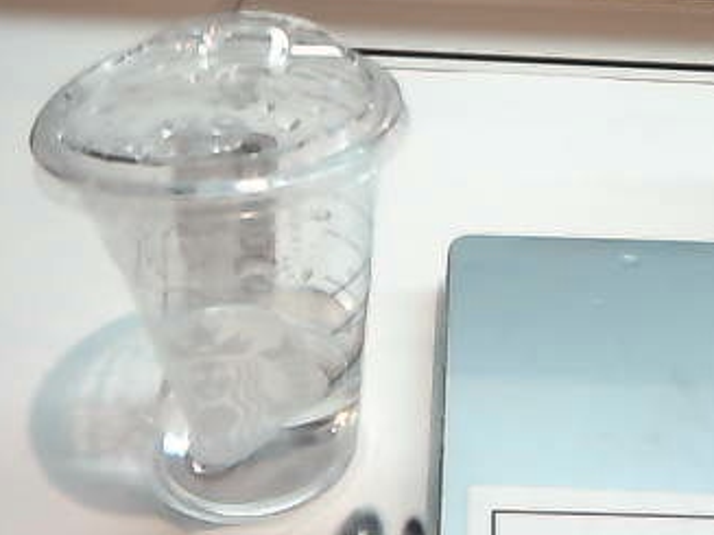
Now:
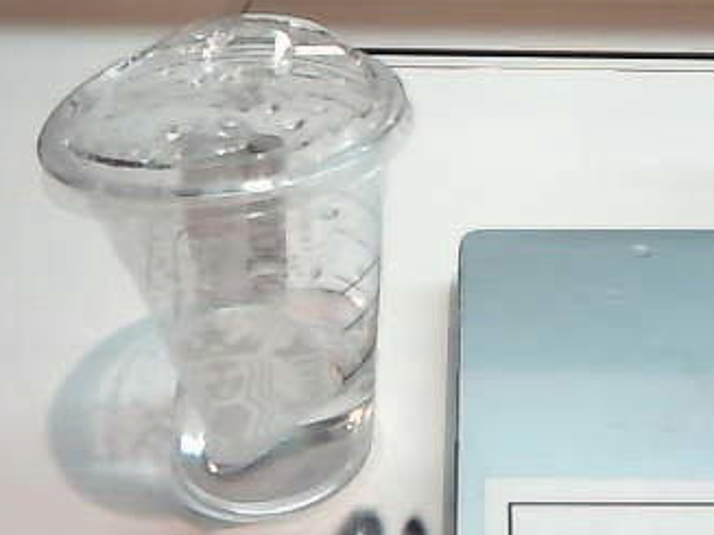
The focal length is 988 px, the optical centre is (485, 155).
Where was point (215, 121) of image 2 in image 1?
[209, 118]
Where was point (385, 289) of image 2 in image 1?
[374, 292]
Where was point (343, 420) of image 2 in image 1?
[329, 423]
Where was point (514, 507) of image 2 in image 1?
[497, 515]
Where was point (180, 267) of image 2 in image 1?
[170, 265]
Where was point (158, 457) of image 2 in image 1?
[140, 456]
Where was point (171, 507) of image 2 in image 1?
[153, 507]
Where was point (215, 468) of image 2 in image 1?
[199, 468]
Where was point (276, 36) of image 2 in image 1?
[273, 33]
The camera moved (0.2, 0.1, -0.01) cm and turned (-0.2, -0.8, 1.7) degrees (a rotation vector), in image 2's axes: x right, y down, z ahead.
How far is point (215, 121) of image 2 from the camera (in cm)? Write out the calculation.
In image 1: (209, 118)
Lens distortion: small
Corrected for the turn = (209, 118) rotated by (0.2, 0.8, -1.7) degrees = (223, 123)
Shift in x = 223 − 215 = 8 px, too small to triangulate
Estimated depth ≈ 25.3 cm
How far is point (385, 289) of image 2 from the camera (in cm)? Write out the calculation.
In image 1: (374, 292)
Lens distortion: small
Corrected for the turn = (374, 292) rotated by (0.2, 0.8, -1.7) degrees = (392, 291)
Shift in x = 392 − 385 = 7 px, too small to triangulate
Estimated depth ≈ 39.8 cm
